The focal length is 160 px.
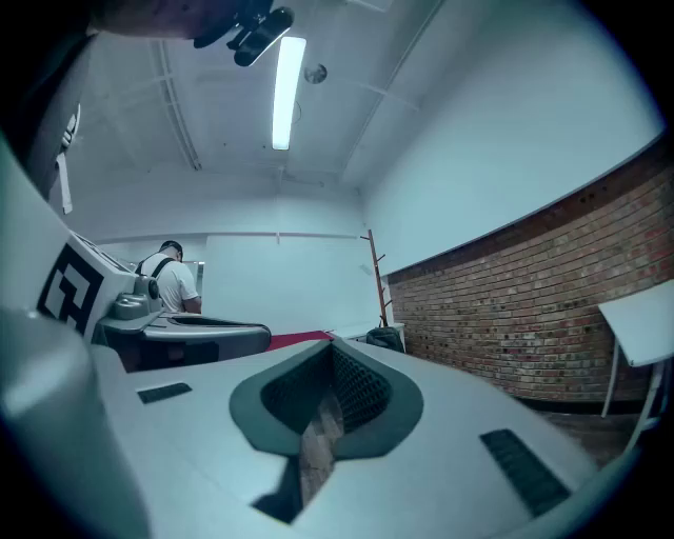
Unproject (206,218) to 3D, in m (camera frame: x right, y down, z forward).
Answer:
(-1.840, -0.688, 1.890)

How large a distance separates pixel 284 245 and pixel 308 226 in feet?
1.50

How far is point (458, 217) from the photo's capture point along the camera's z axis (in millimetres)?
1117

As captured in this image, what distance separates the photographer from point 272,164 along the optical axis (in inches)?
85.12

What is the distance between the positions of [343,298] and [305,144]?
225.6 cm

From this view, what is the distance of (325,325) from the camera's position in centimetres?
207.0

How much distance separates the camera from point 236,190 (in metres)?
2.11

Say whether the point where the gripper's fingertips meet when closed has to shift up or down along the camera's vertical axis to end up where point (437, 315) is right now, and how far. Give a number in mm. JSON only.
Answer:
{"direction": "down", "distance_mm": 484}

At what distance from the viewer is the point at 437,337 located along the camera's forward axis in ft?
4.85

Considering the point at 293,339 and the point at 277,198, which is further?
the point at 277,198

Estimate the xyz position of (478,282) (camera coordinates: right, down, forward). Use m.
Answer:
(1.245, 0.145, 1.085)

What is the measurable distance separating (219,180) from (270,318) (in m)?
2.30

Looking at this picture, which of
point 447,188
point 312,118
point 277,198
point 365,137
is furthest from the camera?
point 277,198

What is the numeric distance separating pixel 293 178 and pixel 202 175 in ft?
5.14

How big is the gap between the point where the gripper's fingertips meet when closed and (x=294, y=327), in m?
2.05

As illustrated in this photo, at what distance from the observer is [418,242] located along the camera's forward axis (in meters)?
1.58

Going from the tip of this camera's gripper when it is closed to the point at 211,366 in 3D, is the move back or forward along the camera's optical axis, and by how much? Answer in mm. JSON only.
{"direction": "back", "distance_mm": 51}

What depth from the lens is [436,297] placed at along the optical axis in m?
1.53

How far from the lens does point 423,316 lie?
168.2 cm

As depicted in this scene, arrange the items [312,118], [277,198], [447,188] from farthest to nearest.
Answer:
1. [277,198]
2. [312,118]
3. [447,188]

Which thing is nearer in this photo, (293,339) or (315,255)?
(293,339)

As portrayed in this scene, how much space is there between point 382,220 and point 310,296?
1475mm

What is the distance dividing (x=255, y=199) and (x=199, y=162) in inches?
49.06

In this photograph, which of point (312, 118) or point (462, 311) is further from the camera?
point (312, 118)

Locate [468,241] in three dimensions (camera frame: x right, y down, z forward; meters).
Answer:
(1.096, -0.198, 1.064)

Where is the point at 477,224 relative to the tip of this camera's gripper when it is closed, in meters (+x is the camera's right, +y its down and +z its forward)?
(1.122, -0.372, 0.858)

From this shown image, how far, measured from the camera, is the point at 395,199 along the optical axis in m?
1.87
